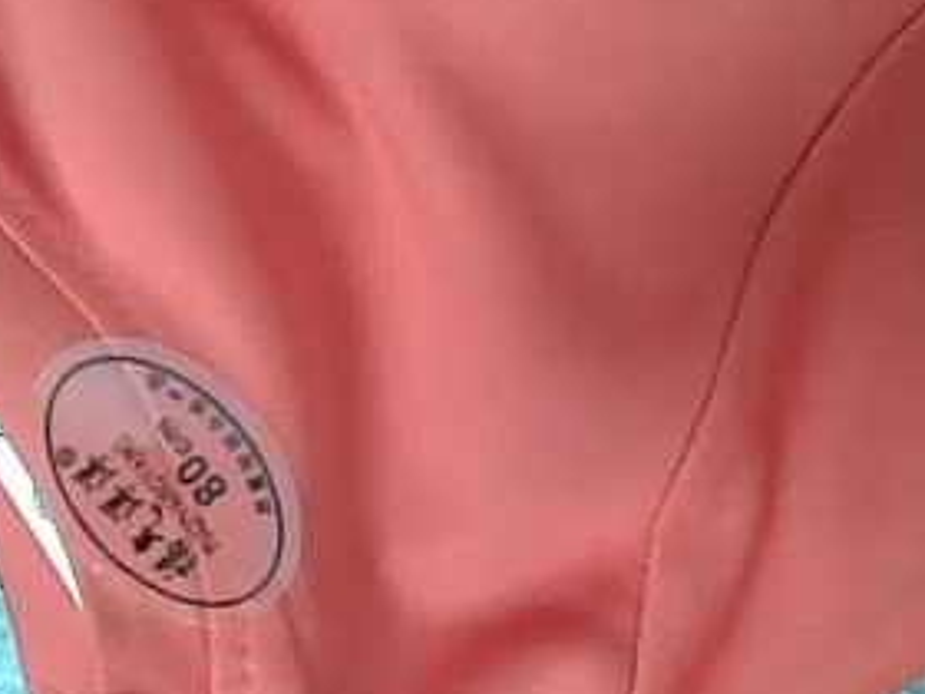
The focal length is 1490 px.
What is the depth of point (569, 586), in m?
0.197
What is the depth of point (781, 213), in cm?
19.2
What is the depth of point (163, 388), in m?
0.173
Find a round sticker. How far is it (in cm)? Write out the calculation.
Location: (173, 480)
Edge pixels: (71, 354), (265, 597)
Apparent size = √((265 − 71)² + (597 − 354)²) = 311 px
Actual size ≈ 3.6 cm
Depth = focal length × actual size / apparent size = 1490 × 3.6 / 311 = 17.2 cm
